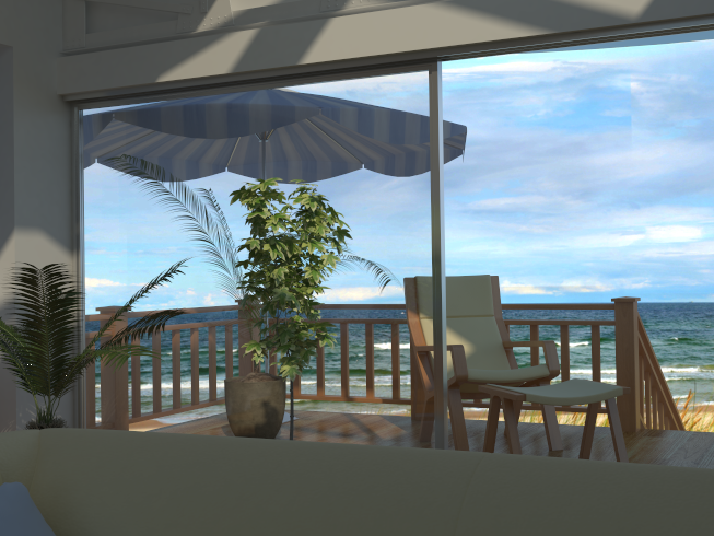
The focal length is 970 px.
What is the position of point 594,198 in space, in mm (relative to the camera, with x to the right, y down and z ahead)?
(2580, -755, 10432)

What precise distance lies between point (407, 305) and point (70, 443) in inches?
95.8

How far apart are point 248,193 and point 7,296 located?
189cm

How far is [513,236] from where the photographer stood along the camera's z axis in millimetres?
10621

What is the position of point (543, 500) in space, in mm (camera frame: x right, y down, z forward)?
(324, 402, 1674)

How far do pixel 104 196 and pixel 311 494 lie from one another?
3792 mm

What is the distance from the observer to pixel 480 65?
1067cm

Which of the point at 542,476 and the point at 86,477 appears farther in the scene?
the point at 86,477

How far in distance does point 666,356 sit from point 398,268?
6.55m

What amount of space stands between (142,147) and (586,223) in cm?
638

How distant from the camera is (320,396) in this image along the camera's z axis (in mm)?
4706

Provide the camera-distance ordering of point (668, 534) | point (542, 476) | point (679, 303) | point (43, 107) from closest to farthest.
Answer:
point (668, 534)
point (542, 476)
point (43, 107)
point (679, 303)

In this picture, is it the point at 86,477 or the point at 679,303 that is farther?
the point at 679,303

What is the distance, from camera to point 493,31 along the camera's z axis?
13.6ft

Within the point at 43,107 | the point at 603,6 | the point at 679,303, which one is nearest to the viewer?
the point at 603,6

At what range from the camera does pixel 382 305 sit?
455 centimetres

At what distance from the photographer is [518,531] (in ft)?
5.41

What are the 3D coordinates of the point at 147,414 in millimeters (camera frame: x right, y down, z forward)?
(-1109, 772, 5198)

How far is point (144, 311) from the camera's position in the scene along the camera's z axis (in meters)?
5.20

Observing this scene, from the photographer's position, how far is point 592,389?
4.76 meters

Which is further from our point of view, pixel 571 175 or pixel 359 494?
pixel 571 175

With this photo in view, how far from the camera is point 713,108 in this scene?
10.0 meters

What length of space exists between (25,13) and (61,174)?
86 centimetres
